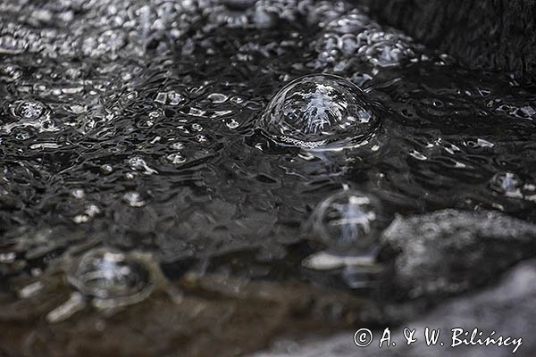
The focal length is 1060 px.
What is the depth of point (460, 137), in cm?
30.6
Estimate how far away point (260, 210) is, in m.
0.283
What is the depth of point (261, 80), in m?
0.345
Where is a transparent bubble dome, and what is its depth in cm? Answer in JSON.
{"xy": [320, 113], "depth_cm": 31.1}
